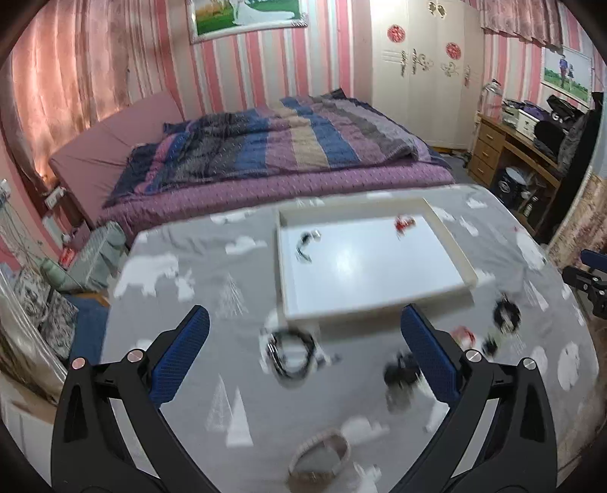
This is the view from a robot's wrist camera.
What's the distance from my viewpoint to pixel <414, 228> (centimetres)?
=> 45.6 cm
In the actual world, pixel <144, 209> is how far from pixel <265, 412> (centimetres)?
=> 123.8 cm
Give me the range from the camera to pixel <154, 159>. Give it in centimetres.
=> 131.5 cm
